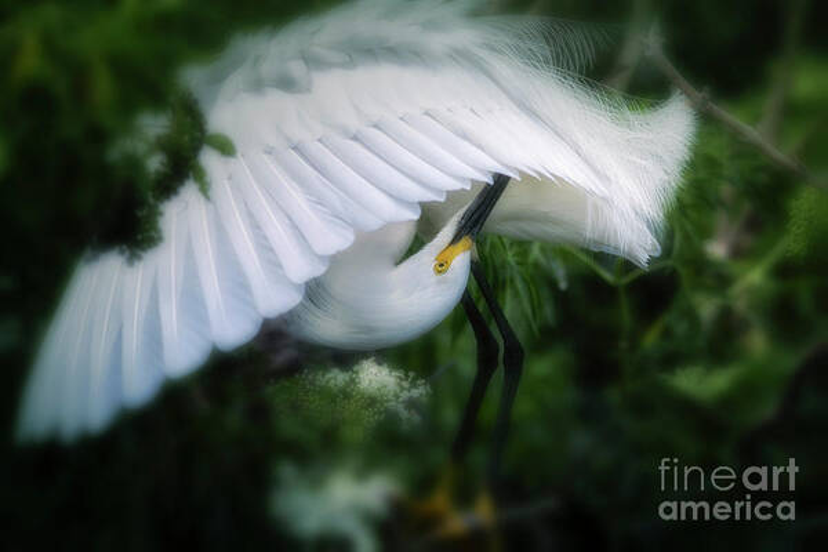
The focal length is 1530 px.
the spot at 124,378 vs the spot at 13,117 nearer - The spot at 124,378
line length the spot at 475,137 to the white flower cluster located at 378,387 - 25 centimeters
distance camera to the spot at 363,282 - 135 centimeters
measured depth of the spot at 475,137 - 137 centimeters
